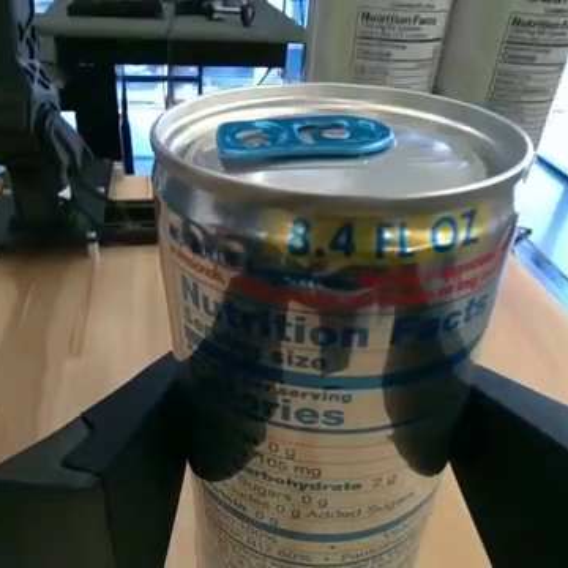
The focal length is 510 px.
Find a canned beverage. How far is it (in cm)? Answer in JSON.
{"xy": [336, 183], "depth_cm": 5.9}
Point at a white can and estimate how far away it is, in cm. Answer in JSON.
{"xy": [374, 44], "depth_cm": 19.2}
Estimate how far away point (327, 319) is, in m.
0.062
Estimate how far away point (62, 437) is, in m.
0.067
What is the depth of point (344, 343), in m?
0.063
